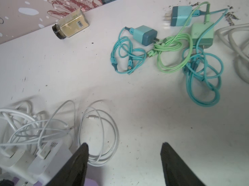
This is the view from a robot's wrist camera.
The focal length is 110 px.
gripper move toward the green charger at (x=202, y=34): Right: 15.5 cm / up: 6.7 cm / forward: 17.8 cm.
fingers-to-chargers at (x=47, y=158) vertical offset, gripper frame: Down: 8.1 cm.
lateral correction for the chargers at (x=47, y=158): Left.
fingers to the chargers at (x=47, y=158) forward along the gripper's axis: 4.2 cm.
